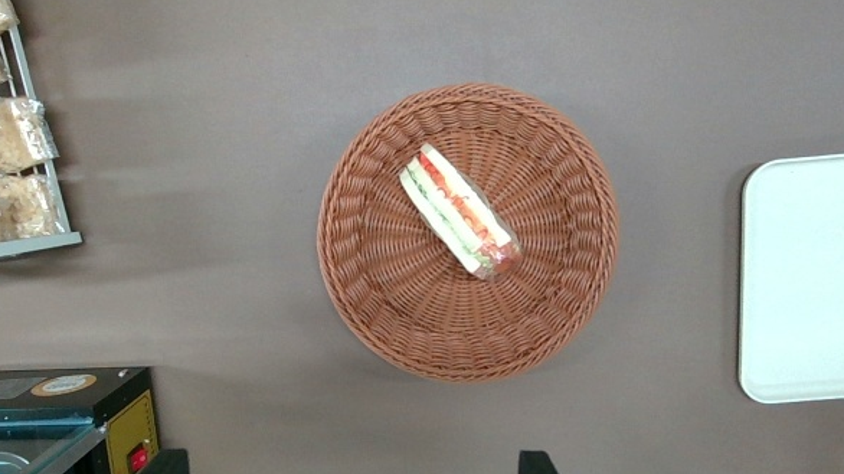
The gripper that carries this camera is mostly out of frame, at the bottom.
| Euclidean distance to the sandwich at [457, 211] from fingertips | 14.3 inches |
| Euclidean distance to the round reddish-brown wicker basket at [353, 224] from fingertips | 17.2 inches |
